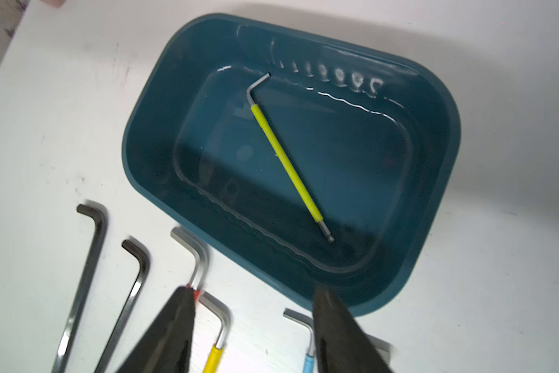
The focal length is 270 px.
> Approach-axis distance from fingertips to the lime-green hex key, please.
About 158 millimetres along the axis.
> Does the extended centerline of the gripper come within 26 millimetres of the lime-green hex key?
No
